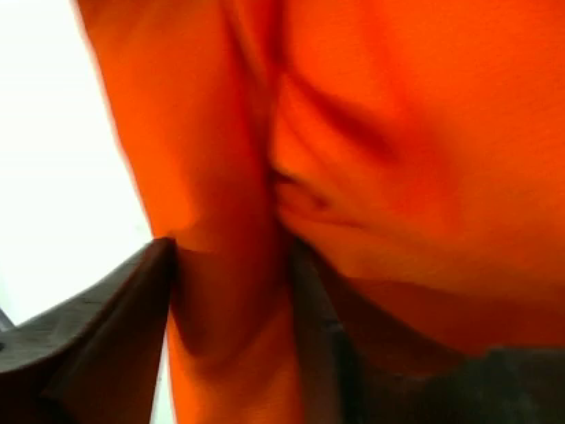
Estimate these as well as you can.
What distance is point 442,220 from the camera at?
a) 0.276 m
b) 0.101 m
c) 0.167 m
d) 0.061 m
b
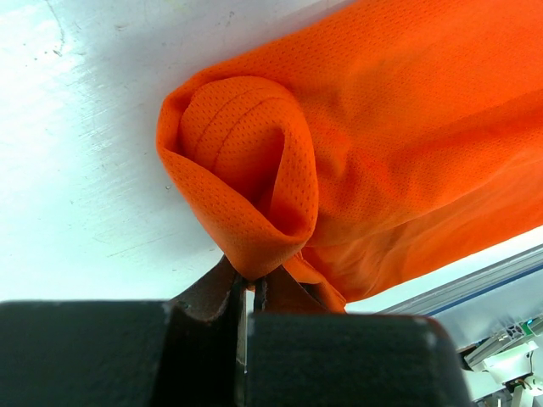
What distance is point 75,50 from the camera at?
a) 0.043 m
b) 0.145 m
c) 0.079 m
c
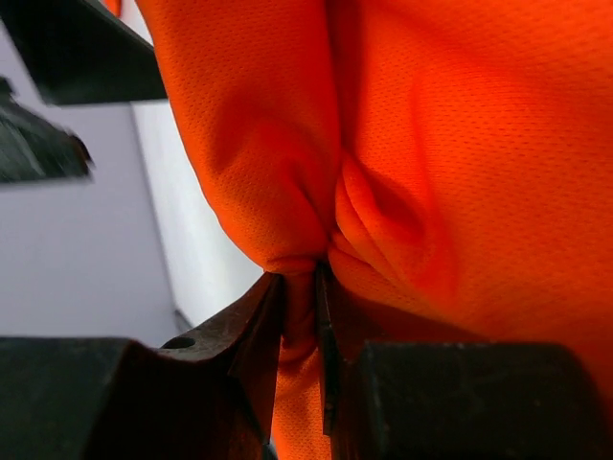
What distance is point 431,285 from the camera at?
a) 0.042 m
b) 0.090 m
b
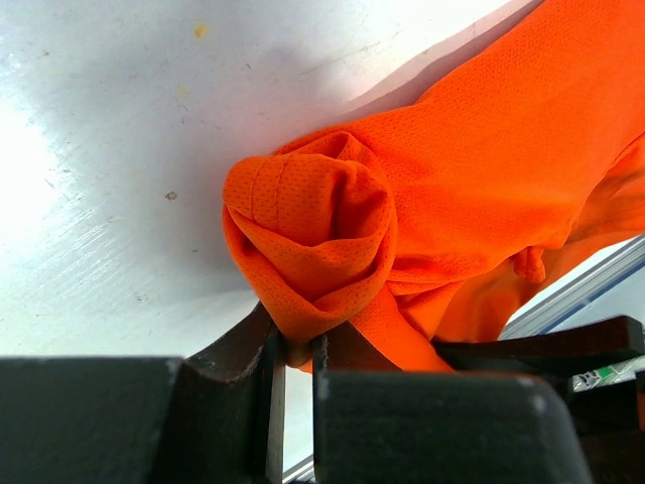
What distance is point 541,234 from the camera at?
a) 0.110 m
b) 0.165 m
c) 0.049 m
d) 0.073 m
b
